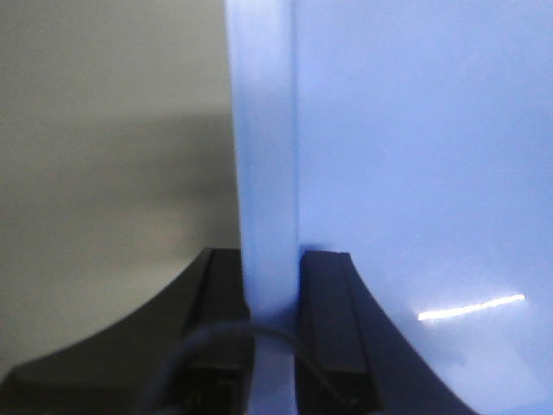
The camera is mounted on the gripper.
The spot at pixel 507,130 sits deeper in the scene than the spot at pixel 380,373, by 7 centimeters.
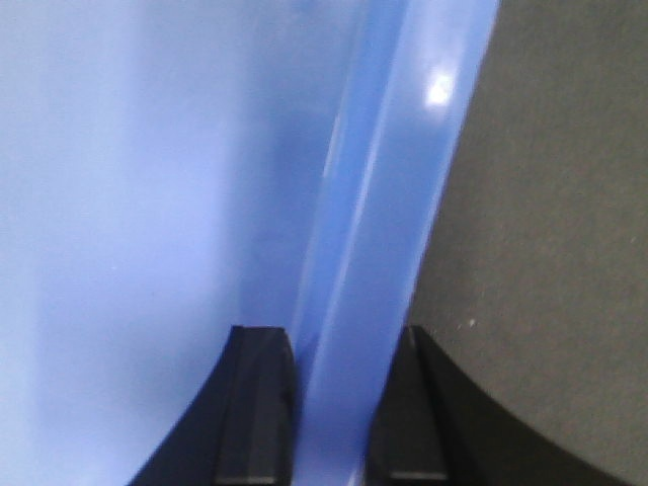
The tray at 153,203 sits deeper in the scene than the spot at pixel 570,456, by 8 centimeters.
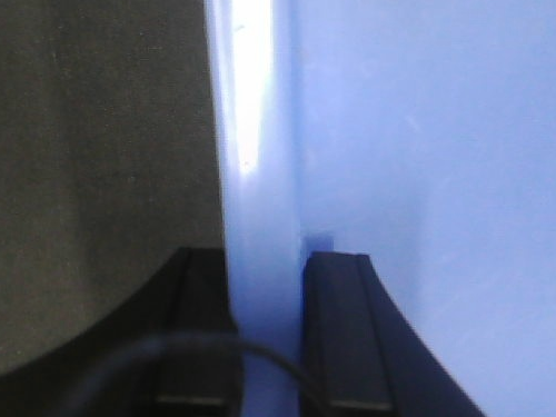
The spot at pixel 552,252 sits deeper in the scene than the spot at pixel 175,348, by 8 centimeters.
